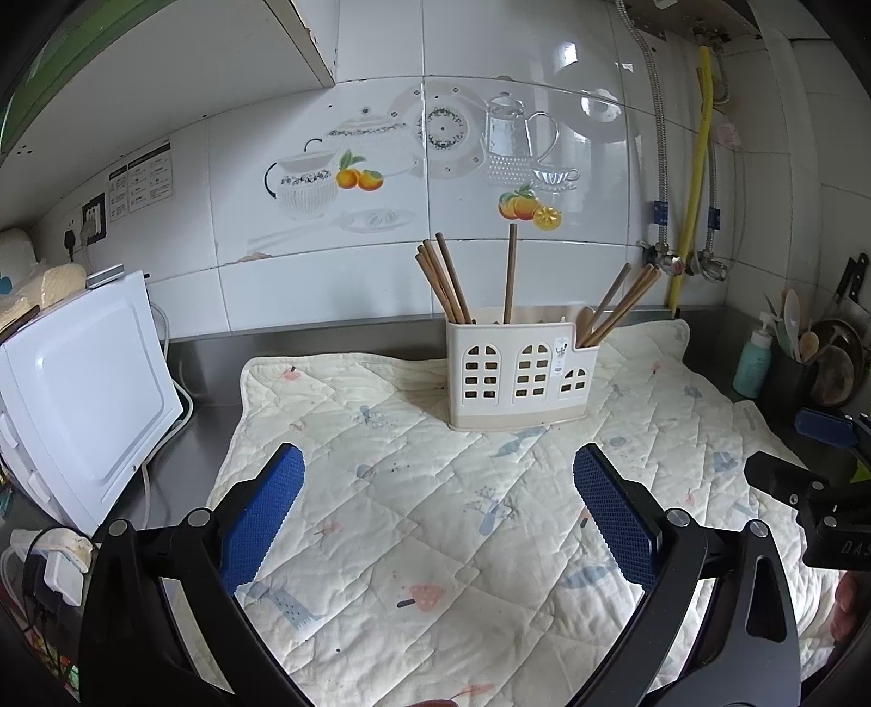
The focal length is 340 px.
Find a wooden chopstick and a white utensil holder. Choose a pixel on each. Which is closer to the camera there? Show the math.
Wooden chopstick: at (442, 244), depth ≈ 32.6 cm
White utensil holder: at (521, 374), depth ≈ 38.6 cm
Compare the depths: 32.6 < 38.6
Closer: wooden chopstick
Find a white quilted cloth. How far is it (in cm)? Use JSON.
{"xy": [436, 563], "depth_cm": 24.3}
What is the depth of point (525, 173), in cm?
42.2
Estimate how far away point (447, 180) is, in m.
0.419
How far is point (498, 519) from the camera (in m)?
0.284
